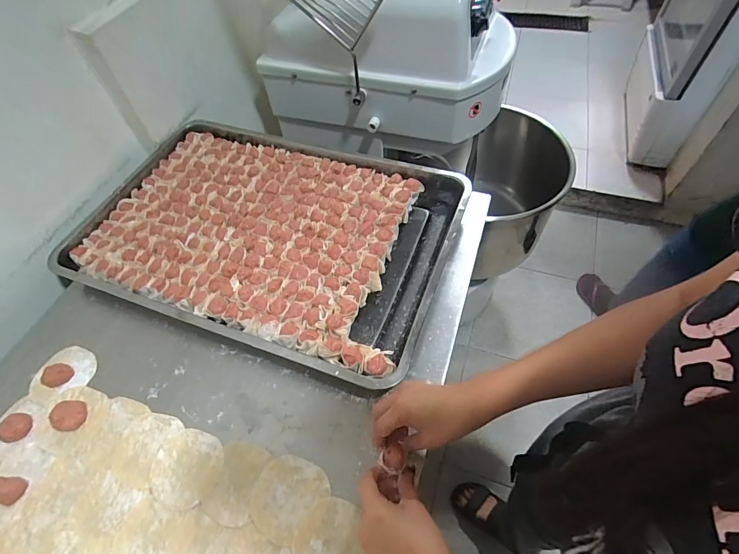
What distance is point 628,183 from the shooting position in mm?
1575

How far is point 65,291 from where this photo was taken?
2.003ft

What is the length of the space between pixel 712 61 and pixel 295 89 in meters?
1.356

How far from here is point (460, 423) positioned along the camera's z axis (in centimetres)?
38.0

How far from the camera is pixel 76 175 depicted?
637 mm

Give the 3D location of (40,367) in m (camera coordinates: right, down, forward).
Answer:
(-0.463, 0.127, 0.540)

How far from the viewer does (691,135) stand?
56.01 inches

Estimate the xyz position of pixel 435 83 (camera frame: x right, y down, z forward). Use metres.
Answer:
(0.129, -0.377, 0.748)

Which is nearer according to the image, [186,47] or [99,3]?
[99,3]

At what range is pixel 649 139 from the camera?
4.869ft

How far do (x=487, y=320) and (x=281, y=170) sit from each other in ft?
3.254

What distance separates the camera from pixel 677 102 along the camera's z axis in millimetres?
1362

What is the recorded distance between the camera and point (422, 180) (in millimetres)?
667

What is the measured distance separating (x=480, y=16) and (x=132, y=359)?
83.4 cm

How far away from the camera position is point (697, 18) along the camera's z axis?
1.836 meters

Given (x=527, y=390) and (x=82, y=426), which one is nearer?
(x=527, y=390)

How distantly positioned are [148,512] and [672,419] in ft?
1.642

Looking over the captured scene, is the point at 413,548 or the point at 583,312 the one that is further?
the point at 583,312

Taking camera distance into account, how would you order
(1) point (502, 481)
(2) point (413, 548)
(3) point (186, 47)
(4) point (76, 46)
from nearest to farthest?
(2) point (413, 548) < (4) point (76, 46) < (3) point (186, 47) < (1) point (502, 481)

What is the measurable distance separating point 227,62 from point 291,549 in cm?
91.2

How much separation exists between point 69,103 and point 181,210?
0.743ft

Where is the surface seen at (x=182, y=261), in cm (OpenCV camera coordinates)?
(-29.0, -2.5, 59.5)

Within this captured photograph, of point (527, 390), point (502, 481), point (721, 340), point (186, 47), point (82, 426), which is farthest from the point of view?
point (502, 481)
